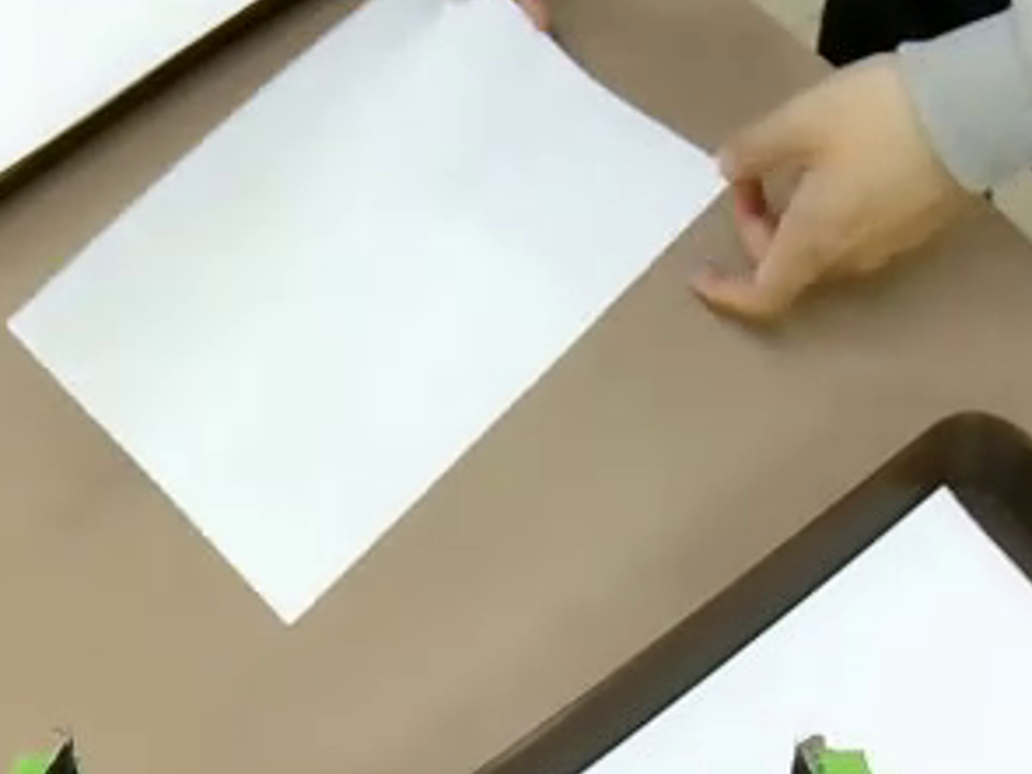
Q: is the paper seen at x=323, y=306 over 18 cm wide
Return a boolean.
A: true
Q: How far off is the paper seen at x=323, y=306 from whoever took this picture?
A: 60.8 cm
